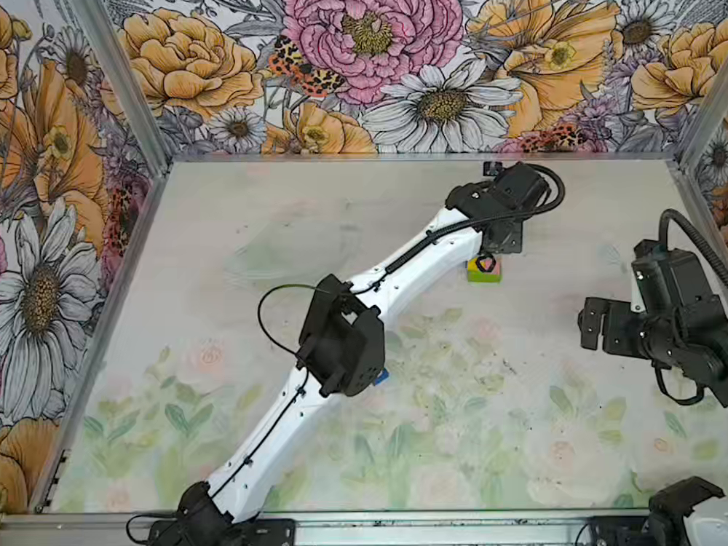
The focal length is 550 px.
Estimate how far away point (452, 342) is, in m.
0.956
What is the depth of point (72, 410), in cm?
92.9
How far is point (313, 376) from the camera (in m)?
0.649
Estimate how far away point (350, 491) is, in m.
0.807
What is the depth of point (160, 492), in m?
0.793
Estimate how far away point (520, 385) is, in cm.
90.9
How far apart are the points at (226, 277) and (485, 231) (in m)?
0.572
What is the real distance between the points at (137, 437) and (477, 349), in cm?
55.6
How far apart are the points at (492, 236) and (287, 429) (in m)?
0.342
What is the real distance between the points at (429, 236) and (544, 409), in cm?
41.3
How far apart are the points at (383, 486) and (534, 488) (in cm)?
22.2
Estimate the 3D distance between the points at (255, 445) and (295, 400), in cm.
7.2
